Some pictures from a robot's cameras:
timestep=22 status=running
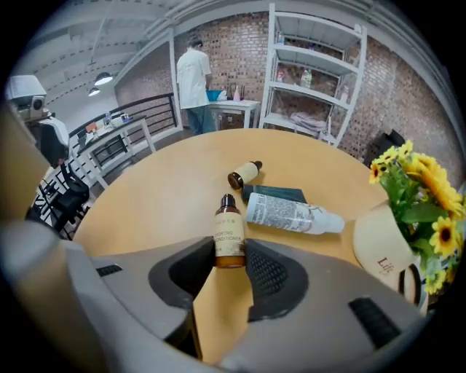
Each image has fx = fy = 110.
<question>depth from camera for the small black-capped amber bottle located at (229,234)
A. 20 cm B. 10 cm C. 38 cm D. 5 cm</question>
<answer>B</answer>
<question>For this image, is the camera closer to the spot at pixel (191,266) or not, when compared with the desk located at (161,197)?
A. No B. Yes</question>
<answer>B</answer>
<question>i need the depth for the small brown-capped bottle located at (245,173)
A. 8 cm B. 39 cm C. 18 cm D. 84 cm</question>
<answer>C</answer>
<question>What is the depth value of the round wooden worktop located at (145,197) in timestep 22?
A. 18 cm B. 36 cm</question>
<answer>A</answer>
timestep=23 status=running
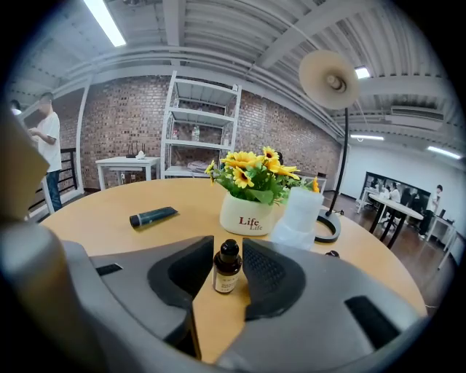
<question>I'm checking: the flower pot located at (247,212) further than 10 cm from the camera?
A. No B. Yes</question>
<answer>B</answer>
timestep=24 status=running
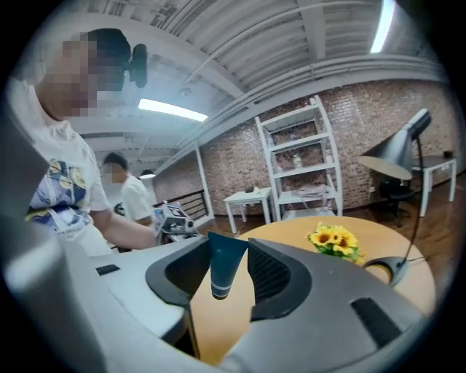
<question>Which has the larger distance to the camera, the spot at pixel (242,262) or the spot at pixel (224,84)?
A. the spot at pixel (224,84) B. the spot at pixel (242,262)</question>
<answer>A</answer>
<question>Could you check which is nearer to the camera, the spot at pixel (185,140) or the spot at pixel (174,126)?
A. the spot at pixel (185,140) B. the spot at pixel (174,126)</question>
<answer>B</answer>
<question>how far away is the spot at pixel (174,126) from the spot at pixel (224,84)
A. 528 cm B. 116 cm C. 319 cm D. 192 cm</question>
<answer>D</answer>
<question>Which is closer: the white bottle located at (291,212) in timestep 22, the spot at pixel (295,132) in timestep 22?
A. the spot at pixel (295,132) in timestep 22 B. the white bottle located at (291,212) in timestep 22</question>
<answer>B</answer>
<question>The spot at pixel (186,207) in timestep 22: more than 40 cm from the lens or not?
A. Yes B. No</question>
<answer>B</answer>
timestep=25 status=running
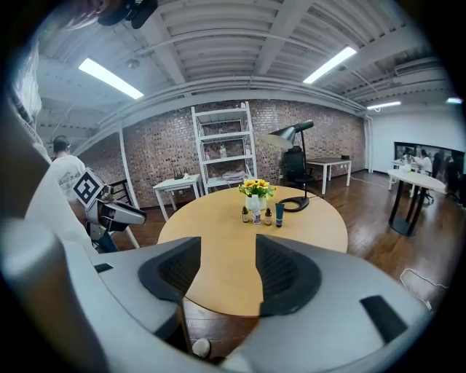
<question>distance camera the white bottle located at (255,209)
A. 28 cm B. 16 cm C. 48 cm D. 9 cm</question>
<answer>C</answer>
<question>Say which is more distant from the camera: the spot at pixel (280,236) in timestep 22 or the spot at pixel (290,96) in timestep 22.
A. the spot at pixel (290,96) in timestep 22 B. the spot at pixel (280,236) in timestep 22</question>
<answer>A</answer>
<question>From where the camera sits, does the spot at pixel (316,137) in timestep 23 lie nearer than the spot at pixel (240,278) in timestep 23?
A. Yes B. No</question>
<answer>B</answer>
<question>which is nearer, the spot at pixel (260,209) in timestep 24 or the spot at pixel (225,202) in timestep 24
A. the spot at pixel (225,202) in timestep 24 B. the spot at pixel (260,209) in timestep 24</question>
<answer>A</answer>
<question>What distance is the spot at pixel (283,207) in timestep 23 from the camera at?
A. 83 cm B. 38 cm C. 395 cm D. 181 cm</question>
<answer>B</answer>
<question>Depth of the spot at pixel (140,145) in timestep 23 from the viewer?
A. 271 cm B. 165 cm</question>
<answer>B</answer>
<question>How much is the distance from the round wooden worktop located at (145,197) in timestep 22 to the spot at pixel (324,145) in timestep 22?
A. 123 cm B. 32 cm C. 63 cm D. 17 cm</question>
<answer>C</answer>
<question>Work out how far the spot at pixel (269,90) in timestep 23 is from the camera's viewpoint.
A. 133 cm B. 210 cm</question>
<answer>B</answer>
